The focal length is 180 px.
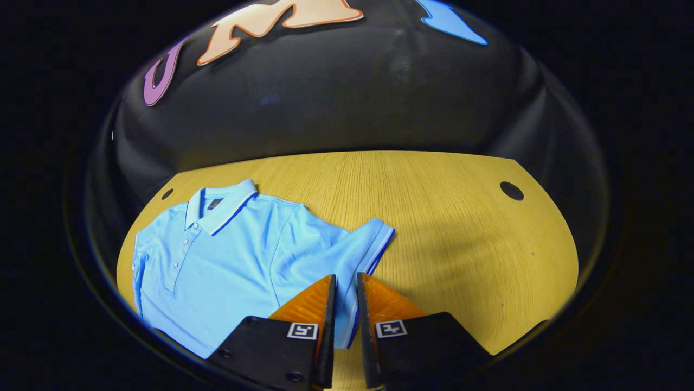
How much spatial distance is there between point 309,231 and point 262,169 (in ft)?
0.806

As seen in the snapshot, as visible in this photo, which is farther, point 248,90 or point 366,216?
point 248,90

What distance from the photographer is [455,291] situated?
0.407ft

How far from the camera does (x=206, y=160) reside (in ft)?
1.210

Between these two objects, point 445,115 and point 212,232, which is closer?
point 212,232

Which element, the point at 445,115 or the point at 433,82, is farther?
the point at 445,115

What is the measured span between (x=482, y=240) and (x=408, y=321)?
0.566ft

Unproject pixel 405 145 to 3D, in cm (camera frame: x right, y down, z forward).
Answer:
(13.1, -14.0, 36.3)

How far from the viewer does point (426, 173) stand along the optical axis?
0.287 m

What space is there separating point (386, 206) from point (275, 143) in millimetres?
298

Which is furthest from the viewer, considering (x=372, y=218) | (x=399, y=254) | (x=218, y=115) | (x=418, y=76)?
(x=218, y=115)

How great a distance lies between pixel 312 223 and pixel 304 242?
0.031m

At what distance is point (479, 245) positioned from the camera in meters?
0.160

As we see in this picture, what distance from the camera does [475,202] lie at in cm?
21.8

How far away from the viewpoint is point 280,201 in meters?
0.254

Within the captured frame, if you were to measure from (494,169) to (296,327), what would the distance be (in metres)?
0.460

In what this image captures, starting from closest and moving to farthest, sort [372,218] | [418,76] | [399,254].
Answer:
[399,254]
[372,218]
[418,76]

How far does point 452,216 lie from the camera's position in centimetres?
20.2

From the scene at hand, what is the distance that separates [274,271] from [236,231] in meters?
0.100

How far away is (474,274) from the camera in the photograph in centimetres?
13.3

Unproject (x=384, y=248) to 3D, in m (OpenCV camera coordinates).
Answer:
(0.039, 0.058, 0.173)

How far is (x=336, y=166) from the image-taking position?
323 mm

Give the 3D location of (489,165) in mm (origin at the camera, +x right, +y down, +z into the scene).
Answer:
(343, -95, 308)
